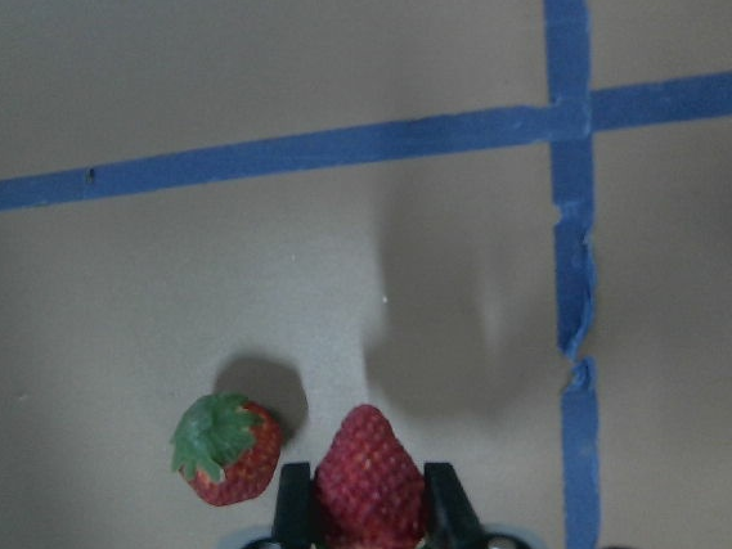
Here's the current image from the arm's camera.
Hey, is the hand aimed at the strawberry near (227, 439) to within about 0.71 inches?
no
